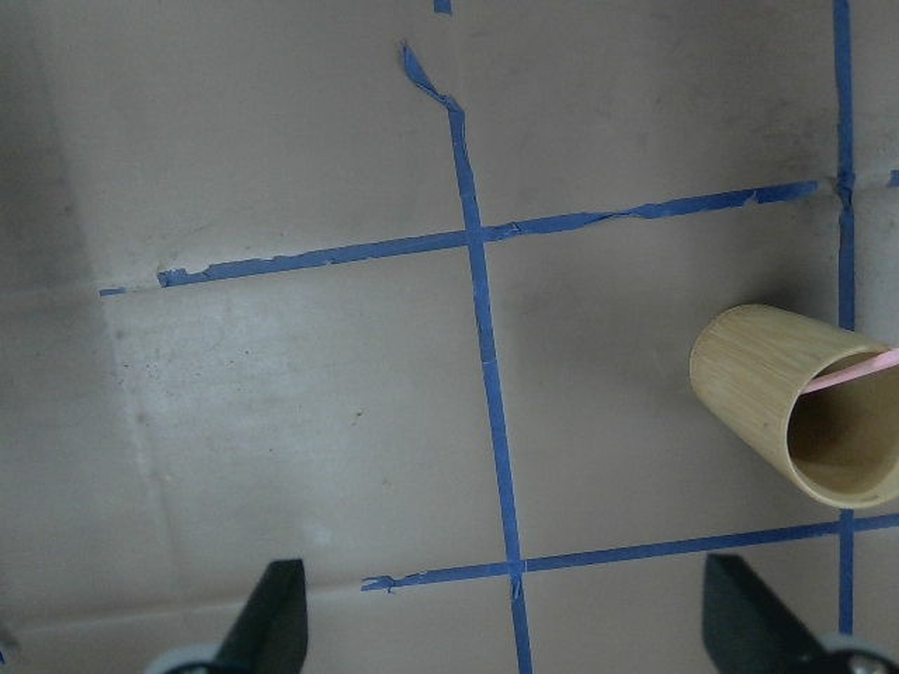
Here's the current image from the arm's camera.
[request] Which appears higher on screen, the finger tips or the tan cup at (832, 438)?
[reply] The tan cup at (832, 438).
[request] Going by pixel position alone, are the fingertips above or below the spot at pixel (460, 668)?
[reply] Above.
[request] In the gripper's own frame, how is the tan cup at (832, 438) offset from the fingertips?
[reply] Right 20.8 cm, then down 2.1 cm, then forward 21.5 cm.
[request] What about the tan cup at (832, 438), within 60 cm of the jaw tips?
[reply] Yep.
